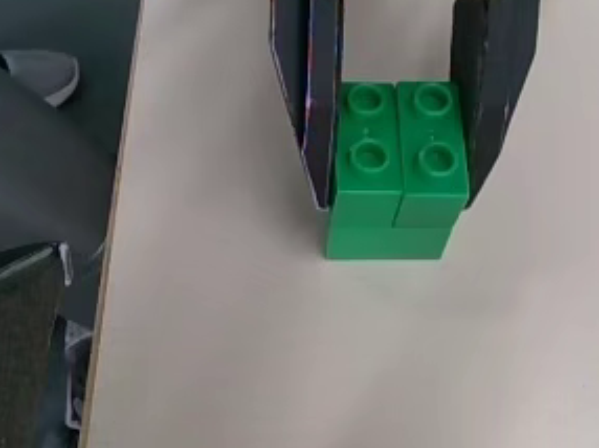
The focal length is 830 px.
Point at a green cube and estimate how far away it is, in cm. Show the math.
Position in the image: (434, 199)
Edges: (431, 226), (433, 82)
Size in the image = sqrt((433 - 431)^2 + (226 - 82)^2) = 144 px
Actual size ≈ 3.6 cm
Depth = focal length * actual size / size in the image = 830 * 3.6 / 144 = 20.8 cm
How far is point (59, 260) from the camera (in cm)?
10.0
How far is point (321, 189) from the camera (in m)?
0.199
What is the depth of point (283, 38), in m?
0.189
